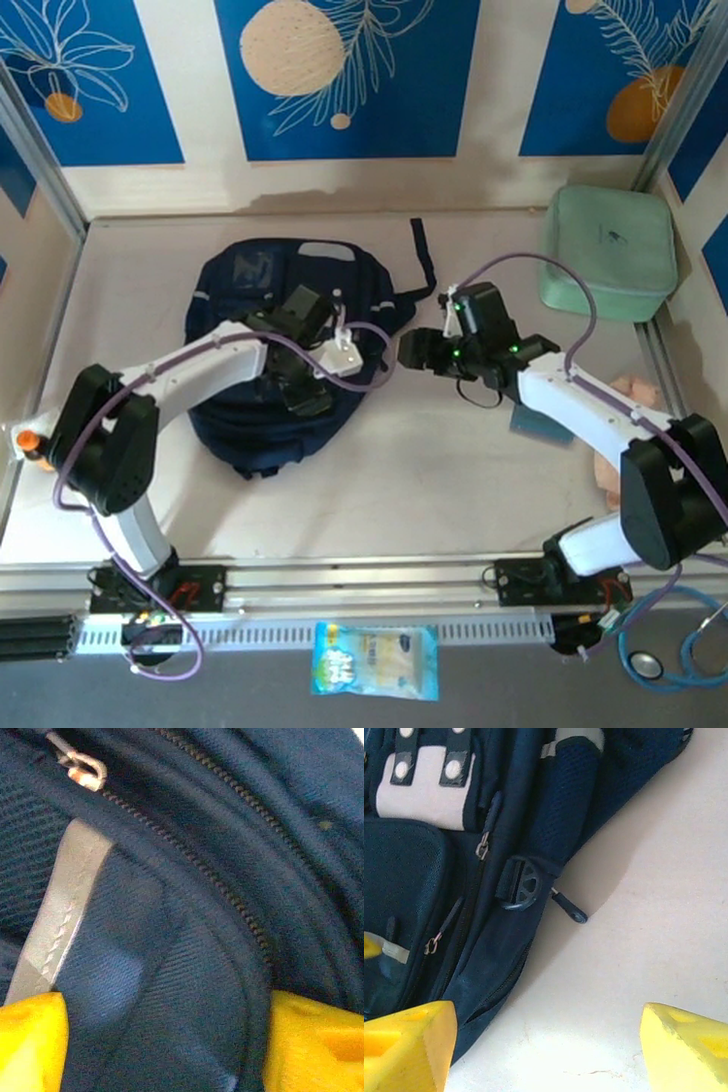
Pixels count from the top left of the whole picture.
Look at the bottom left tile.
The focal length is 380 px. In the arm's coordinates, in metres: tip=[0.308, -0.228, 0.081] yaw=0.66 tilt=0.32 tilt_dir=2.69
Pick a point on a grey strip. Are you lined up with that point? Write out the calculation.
Grey strip: pixel (64, 914)
Where the gripper would land: (160, 1012)
Error right in the image ~ -0.020 m
Error up in the image ~ 0.027 m
Image right, in the arm's axes = (cos(yaw), sin(yaw)) = (cos(0.66), sin(0.66)) = (0.790, 0.613)
Image up, in the arm's axes = (-sin(yaw), cos(yaw)) = (-0.613, 0.790)
Move = error right * image right + error up * image up = -0.020 * (0.790, 0.613) + 0.027 * (-0.613, 0.790) = (-0.032, 0.009) m
Goal = tip + move = (0.308, -0.228) + (-0.032, 0.009) = (0.276, -0.219) m
Length of the move = sqrt((-0.032)**2 + 0.009**2) = 0.033 m
Lined up (within 0.02 m)? 0.033 >= 0.02, so no
